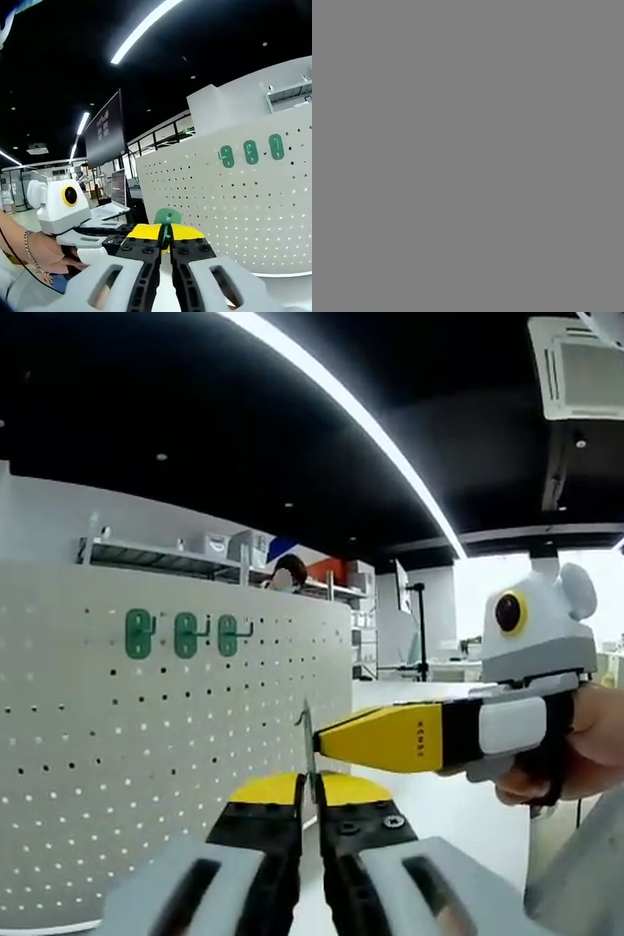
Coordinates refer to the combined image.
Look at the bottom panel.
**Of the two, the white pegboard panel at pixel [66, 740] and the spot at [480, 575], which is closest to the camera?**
the white pegboard panel at pixel [66, 740]

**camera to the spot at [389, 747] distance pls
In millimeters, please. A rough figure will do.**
about 101 millimetres

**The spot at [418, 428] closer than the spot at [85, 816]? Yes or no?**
no

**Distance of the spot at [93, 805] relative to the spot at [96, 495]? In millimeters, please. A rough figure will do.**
about 2944 millimetres

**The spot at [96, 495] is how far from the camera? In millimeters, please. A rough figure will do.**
about 2005 millimetres

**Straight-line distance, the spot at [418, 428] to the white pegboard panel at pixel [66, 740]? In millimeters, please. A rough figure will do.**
about 3024 millimetres

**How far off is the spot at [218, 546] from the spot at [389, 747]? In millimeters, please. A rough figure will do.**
about 2791 millimetres

